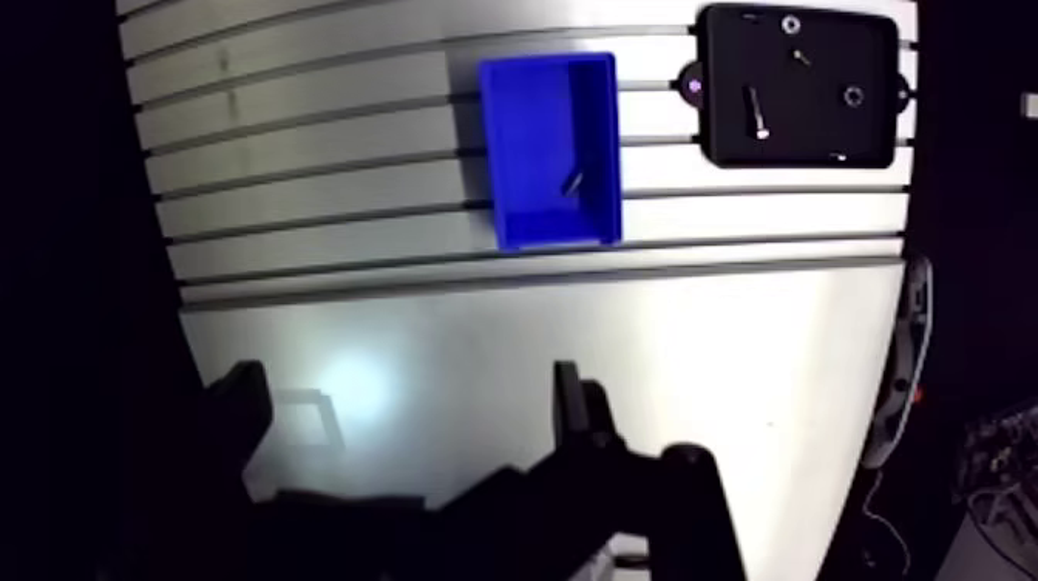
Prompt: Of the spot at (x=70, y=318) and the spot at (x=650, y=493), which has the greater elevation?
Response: the spot at (x=650, y=493)

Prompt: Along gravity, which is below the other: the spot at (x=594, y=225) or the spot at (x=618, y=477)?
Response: the spot at (x=594, y=225)

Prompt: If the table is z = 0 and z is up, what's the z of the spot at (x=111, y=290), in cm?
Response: ~10.2 cm

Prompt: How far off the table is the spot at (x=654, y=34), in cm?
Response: ~0.0 cm

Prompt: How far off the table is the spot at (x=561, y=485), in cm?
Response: ~44.3 cm

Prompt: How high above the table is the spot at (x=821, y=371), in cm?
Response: ~0.0 cm

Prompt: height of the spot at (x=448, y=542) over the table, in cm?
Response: ~46.1 cm

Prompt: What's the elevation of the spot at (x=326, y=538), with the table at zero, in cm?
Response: ~45.9 cm

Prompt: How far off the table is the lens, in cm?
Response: ~52.5 cm

